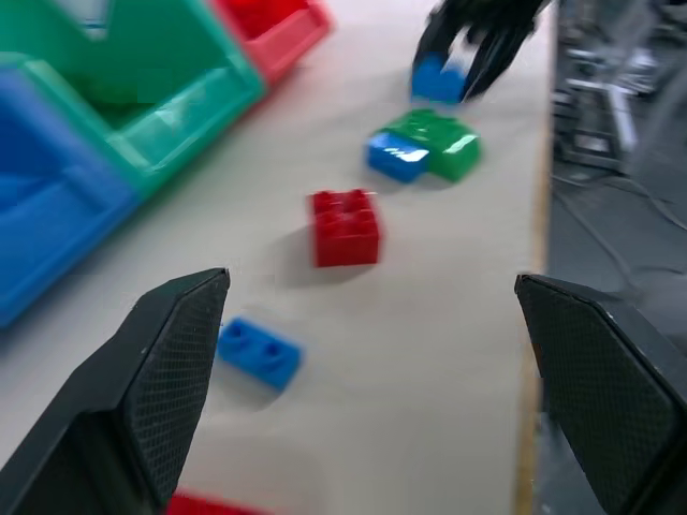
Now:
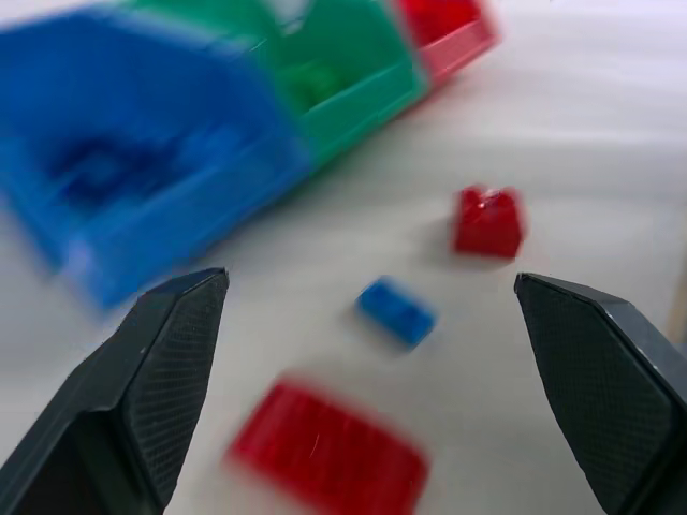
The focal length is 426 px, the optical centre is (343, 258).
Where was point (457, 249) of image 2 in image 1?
[317, 263]
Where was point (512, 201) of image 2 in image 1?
[367, 203]
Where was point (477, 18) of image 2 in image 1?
[306, 6]
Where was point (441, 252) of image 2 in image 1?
[300, 269]
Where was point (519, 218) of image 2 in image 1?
[374, 219]
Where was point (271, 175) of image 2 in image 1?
[74, 213]
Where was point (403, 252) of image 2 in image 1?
[258, 277]
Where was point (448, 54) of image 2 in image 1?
[279, 48]
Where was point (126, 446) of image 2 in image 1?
on the gripper
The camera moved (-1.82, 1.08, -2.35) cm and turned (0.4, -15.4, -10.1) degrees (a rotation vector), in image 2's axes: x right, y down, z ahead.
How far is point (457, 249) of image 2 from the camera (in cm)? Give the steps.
In image 1: (317, 263)
Lens distortion: small
Without the rotation = (317, 263) rotated by (-0.4, 15.4, 10.1) degrees = (431, 272)
Disparity in x = 431 - 457 = -26 px
Pixels from centre = 431 - 343 = 88 px
Depth = (focal length · move right - pixels from centre · move ahead) / disparity = (426 · (-1.82) - 88 · (-2.35)) / (-26) = (-775.32 - (-206.8)) / (-26) = -568.52 / (-26) = 21.9 cm
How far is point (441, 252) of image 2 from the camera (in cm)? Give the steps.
In image 1: (300, 269)
Lens distortion: small
Without the rotation = (300, 269) rotated by (-0.4, 15.4, 10.1) degrees = (413, 274)
Disparity in x = 413 - 441 = -28 px
Pixels from centre = 413 - 343 = 70 px
Depth = (focal length · move right - pixels from centre · move ahead) / disparity = (426 · (-1.82) - 70 · (-2.35)) / (-28) = (-775.32 - (-164.5)) / (-28) = -610.82 / (-28) = 21.8 cm
